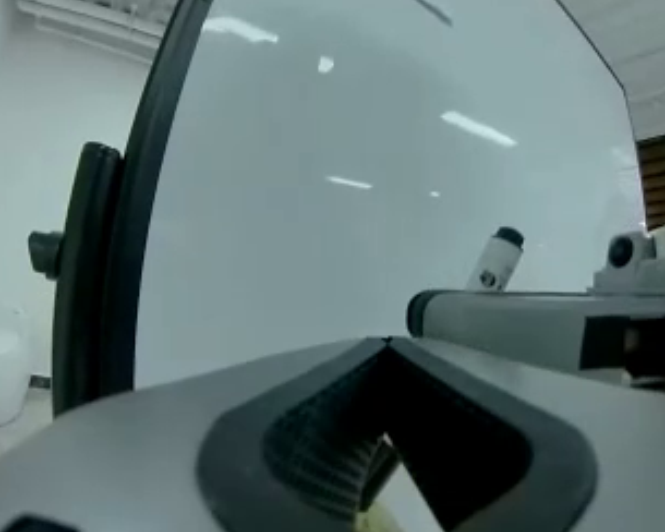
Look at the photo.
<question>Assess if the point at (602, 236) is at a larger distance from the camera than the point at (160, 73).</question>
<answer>yes</answer>
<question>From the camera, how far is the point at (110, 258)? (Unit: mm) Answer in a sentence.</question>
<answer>The z-distance from the camera to the point at (110, 258) is 139 mm.</answer>
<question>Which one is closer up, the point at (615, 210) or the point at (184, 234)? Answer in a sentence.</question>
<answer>Looking at the point at (615, 210) and the point at (184, 234), the camera sits closer to the point at (184, 234).</answer>
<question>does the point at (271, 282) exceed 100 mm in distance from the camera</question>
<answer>yes</answer>
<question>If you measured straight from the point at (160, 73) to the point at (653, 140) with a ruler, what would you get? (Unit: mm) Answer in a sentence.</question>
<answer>Going straight from the point at (160, 73) to the point at (653, 140) covers 5382 mm.</answer>
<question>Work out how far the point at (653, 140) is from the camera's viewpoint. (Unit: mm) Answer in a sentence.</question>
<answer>From where the picture was taken, the point at (653, 140) is about 2948 mm away.</answer>
